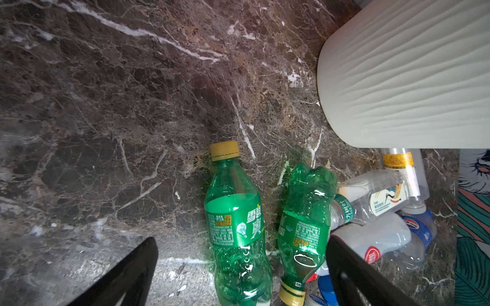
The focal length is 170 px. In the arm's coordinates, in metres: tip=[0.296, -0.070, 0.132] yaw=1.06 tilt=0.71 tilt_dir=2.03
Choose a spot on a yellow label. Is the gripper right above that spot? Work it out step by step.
Yellow label: at (395, 161)
Going straight down, the gripper lands at: (193, 204)
Gap right in the picture ≈ 0.386 m
Gap up in the picture ≈ 0.050 m
Picture right, in the arm's axes = (cos(yaw), sin(yaw)) = (cos(1.06), sin(1.06)) = (0.489, 0.872)
Picture up, in the arm's axes = (-sin(yaw), cos(yaw)) = (-0.872, 0.489)
Move = gap right × picture right + gap up × picture up = 0.386 × (0.489, 0.872) + 0.050 × (-0.872, 0.489) = (0.145, 0.361) m
Goal = tip + move = (0.296, -0.070) + (0.145, 0.361) = (0.441, 0.291) m
Length of the move = √(0.145² + 0.361²) = 0.389 m
Lined up (within 0.02 m)? 0.389 ≥ 0.02, so no
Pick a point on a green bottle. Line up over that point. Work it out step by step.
Green bottle: at (232, 200)
Going straight down, the gripper lands at: (193, 204)
Gap right in the picture ≈ 0.025 m
Gap up in the picture ≈ 0.012 m
Picture right, in the arm's axes = (cos(yaw), sin(yaw)) = (cos(1.06), sin(1.06)) = (0.489, 0.872)
Picture up, in the arm's axes = (-sin(yaw), cos(yaw)) = (-0.872, 0.489)
Move = gap right × picture right + gap up × picture up = 0.025 × (0.489, 0.872) + 0.012 × (-0.872, 0.489) = (0.002, 0.028) m
Goal = tip + move = (0.296, -0.070) + (0.002, 0.028) = (0.298, -0.042) m
Length of the move = √(0.002² + 0.028²) = 0.028 m
Lined up to begin with (within 0.02 m)? 0.028 ≥ 0.02, so no
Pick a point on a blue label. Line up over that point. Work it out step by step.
Blue label: at (419, 228)
Going straight down, the gripper lands at: (193, 204)
Gap right in the picture ≈ 0.414 m
Gap up in the picture ≈ -0.070 m
Picture right, in the arm's axes = (cos(yaw), sin(yaw)) = (cos(1.06), sin(1.06)) = (0.489, 0.872)
Picture up, in the arm's axes = (-sin(yaw), cos(yaw)) = (-0.872, 0.489)
Move = gap right × picture right + gap up × picture up = 0.414 × (0.489, 0.872) + (-0.070) × (-0.872, 0.489) = (0.263, 0.327) m
Goal = tip + move = (0.296, -0.070) + (0.263, 0.327) = (0.559, 0.257) m
Length of the move = √(0.263² + 0.327²) = 0.420 m
Lined up to begin with (within 0.02 m)? 0.420 ≥ 0.02, so no
